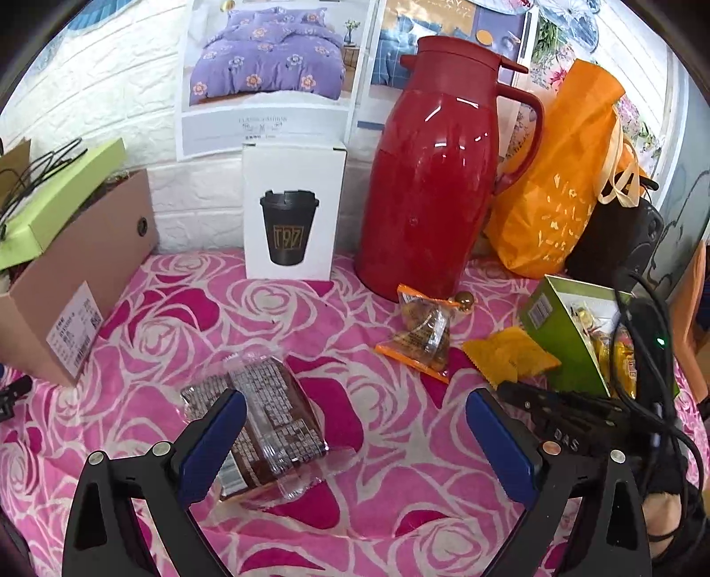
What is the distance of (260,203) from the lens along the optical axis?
233 mm

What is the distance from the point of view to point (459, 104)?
0.587 ft

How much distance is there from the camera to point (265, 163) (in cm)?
20.8

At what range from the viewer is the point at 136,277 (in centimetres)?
25.7

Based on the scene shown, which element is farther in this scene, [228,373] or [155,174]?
[155,174]

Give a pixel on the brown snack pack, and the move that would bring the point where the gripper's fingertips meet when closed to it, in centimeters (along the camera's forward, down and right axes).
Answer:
(266, 422), offset (2.1, 3.3, -5.5)

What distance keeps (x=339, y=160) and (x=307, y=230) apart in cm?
7.7

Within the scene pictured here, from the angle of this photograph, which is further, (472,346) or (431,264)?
(431,264)

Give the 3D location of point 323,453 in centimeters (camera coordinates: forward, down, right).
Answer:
(15.0, 8.7, -2.0)

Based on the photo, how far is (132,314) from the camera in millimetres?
216

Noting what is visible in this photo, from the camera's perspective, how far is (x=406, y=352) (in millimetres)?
227

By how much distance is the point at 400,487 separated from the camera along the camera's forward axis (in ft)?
0.53

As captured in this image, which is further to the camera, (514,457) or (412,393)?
(412,393)

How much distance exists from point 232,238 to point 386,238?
22.4cm

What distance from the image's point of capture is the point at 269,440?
14.5 cm

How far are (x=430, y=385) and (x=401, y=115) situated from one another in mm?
247

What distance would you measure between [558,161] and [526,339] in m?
0.21

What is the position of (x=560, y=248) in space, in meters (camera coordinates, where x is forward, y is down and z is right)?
(0.333, -0.100, 0.320)
